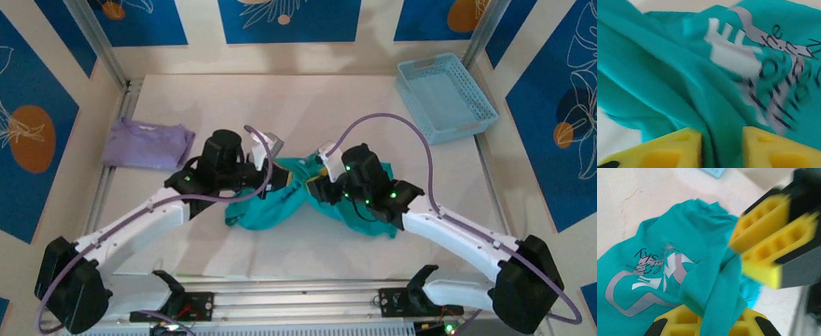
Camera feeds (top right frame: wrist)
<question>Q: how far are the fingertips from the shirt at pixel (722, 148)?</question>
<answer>0.5 inches</answer>
